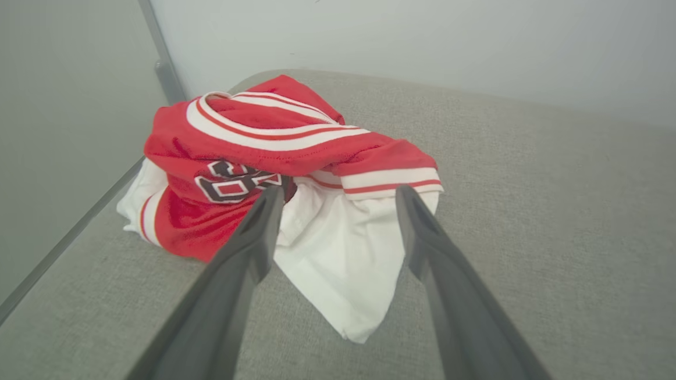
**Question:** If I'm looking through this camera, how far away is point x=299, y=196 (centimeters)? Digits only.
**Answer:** 20.0

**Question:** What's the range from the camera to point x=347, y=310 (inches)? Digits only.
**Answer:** 6.7

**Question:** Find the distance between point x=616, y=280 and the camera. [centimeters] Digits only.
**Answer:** 18.6

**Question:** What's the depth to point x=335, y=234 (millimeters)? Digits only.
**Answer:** 199

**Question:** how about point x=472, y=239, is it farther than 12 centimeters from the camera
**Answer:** Yep.

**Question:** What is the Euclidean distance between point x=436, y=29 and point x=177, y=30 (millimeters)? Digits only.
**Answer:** 587

